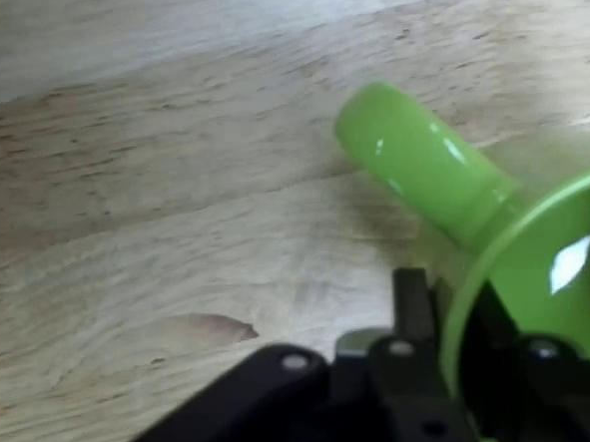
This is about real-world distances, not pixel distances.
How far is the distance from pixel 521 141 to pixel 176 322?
0.138 meters

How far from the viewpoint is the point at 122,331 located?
0.873 ft

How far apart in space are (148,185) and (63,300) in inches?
2.05

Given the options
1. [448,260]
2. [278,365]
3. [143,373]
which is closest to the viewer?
[278,365]

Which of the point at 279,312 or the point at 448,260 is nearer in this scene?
the point at 448,260

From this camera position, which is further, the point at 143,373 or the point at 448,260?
the point at 143,373

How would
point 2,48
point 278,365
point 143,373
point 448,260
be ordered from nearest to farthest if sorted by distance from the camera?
point 278,365
point 448,260
point 2,48
point 143,373

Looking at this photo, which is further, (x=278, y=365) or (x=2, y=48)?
(x=2, y=48)

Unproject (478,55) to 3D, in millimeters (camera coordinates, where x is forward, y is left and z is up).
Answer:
(256, -64, 58)

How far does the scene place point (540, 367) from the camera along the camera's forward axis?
0.398 feet

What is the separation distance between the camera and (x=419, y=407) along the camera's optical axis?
0.103 m

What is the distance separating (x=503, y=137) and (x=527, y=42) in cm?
3.4

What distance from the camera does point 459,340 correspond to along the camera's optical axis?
0.142 metres

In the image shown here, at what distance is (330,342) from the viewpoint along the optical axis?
27.0 cm

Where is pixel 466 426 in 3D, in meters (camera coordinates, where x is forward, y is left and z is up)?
(0.098, -0.023, -0.028)

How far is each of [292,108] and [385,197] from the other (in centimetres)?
4.6

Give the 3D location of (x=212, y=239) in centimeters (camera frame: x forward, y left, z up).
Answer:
(26.2, 3.0, -0.7)

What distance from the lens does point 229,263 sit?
264 mm

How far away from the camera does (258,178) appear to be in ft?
0.851

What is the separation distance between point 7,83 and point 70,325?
87 millimetres

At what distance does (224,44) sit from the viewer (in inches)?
9.90

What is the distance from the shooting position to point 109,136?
0.836ft

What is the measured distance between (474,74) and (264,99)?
7.4cm
